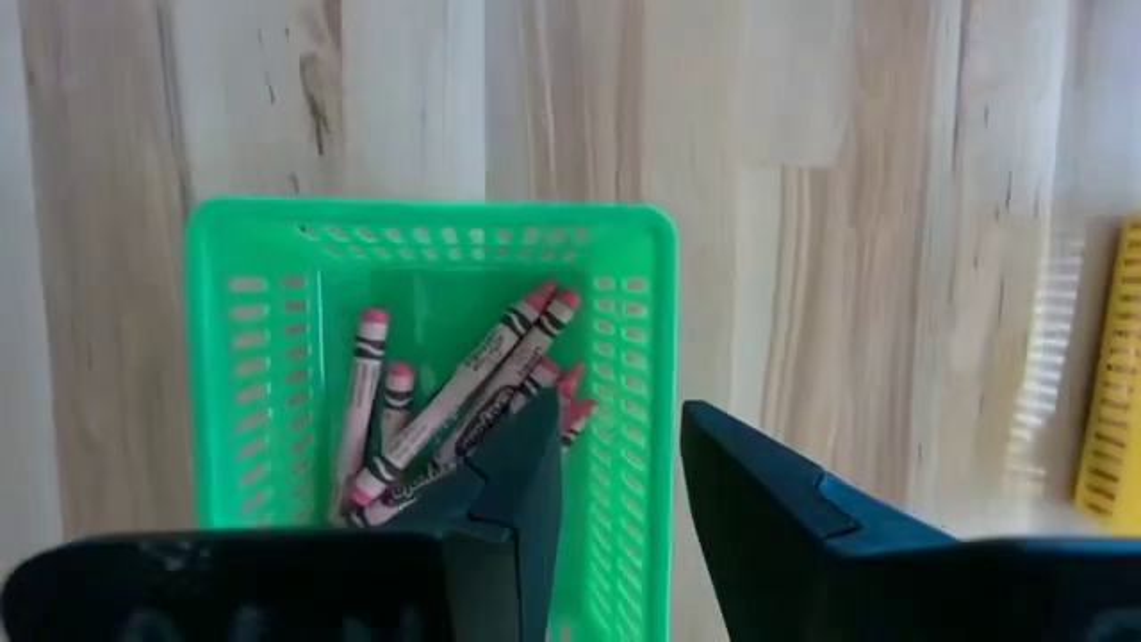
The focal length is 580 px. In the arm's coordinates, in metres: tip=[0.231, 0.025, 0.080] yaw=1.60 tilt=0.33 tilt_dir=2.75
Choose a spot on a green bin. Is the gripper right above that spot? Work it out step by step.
Green bin: at (234, 357)
Where the gripper would land: (577, 362)
Gap right in the picture ≈ -0.091 m
Gap up in the picture ≈ 0.009 m
Picture right, in the arm's axes = (cos(yaw), sin(yaw)) = (cos(1.60), sin(1.60)) = (-0.029, 1.000)
Picture up, in the arm's axes = (-sin(yaw), cos(yaw)) = (-1.000, -0.029)
Move = gap right * picture right + gap up * picture up = -0.091 * (-0.029, 1.000) + 0.009 * (-1.000, -0.029) = (-0.006, -0.091) m
New position = tip + move = (0.231, 0.025) + (-0.006, -0.091) = (0.225, -0.066) m
Distance to move = sqrt((-0.006)^2 + (-0.091)^2) = 0.091 m
Lined up (within 0.02 m)? 0.091 >= 0.02, so no
